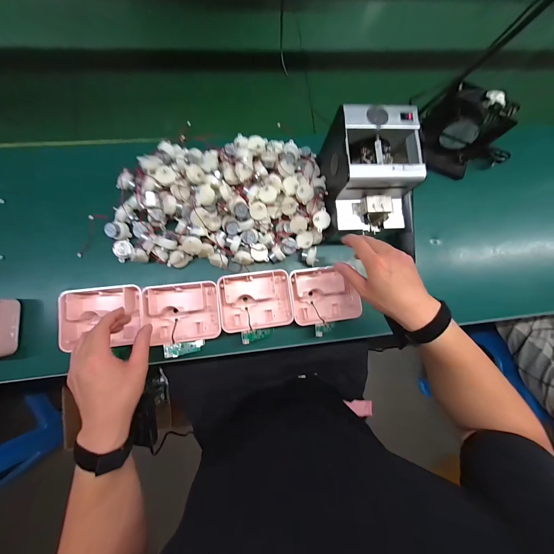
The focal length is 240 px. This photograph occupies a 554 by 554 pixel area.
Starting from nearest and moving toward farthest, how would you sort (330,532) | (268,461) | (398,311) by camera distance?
(398,311), (330,532), (268,461)

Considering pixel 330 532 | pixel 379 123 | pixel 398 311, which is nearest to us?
pixel 398 311

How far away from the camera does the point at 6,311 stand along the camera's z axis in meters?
0.389

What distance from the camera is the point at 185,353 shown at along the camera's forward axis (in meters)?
0.411

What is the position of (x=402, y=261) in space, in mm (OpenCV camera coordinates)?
(165, -21, 311)

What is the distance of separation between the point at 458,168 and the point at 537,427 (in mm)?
484

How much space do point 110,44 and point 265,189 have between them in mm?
718

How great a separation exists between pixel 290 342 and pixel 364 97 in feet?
2.017

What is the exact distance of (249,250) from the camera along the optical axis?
1.458 ft

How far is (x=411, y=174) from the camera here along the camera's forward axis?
0.362m

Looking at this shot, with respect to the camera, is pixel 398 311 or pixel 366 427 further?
pixel 366 427

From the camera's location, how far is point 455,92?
412 mm

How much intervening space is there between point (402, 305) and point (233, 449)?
43.4cm

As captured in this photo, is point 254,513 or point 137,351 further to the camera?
point 254,513

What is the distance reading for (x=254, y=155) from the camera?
0.442 meters

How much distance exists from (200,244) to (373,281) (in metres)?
0.289

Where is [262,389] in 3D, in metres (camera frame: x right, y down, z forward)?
(-0.034, 0.257, 0.542)

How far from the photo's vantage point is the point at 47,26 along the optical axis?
588 millimetres

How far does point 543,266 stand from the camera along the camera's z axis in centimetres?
50.8

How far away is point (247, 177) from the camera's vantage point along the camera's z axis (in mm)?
425

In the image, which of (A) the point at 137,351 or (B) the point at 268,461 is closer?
(A) the point at 137,351

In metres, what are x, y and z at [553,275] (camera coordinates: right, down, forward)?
(0.597, -0.004, 0.511)

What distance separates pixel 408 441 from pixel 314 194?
576 millimetres
